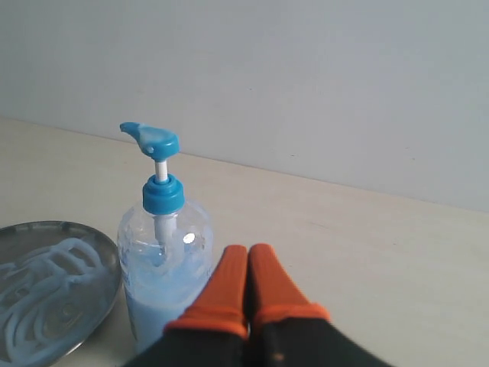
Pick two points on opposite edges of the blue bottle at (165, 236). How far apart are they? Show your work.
Real span: about 8.6 cm
Edge pixels: (117, 238), (212, 235)
Span in the image = sqrt((212 - 117)^2 + (238 - 235)^2) = 95 px
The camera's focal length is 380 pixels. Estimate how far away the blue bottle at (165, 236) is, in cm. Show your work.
Distance = focal length * real span / span in the image = 380 * 8.6 / 95 = 34.4 cm
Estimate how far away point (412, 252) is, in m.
0.567
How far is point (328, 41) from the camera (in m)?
0.592
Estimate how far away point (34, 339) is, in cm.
43.2
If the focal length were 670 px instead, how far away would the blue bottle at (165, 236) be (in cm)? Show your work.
Distance = focal length * real span / span in the image = 670 * 8.6 / 95 = 60.7 cm
